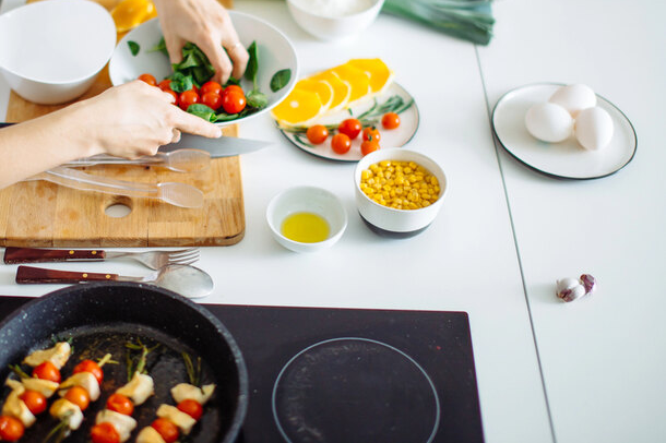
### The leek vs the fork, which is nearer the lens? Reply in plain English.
Should be the fork.

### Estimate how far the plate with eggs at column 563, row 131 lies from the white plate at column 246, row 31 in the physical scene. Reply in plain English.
It comes to 0.40 metres.

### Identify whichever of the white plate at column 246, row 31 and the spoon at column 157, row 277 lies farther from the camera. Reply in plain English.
I think the white plate.

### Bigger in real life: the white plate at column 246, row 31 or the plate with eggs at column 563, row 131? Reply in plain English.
The white plate is physically larger.

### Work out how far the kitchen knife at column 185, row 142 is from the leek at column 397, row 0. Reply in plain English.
Approximately 0.38 metres.

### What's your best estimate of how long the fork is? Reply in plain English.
0.20 metres, roughly.

